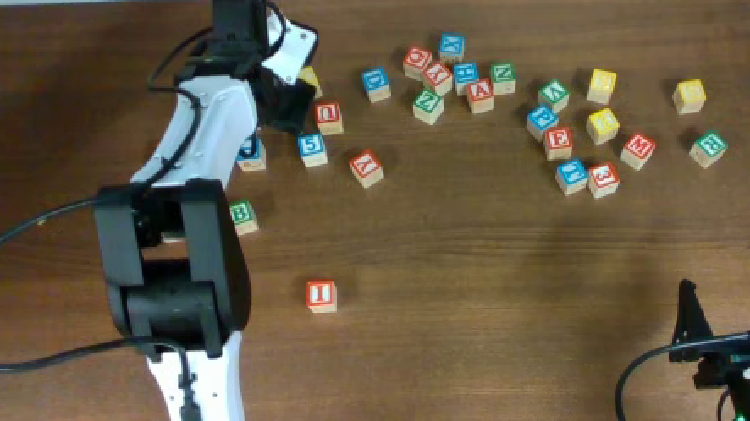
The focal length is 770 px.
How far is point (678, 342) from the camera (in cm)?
75.4
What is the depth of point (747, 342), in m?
0.705
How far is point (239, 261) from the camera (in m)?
0.620
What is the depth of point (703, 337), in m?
0.703
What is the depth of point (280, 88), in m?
0.878
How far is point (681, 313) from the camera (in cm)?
76.0
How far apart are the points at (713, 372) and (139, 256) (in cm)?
50.0
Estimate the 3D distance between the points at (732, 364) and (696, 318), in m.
0.052
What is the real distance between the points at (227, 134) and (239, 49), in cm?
16.2
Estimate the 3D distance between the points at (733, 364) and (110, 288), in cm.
52.6
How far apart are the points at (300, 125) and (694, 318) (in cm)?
50.7
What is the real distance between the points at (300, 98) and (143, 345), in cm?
41.2
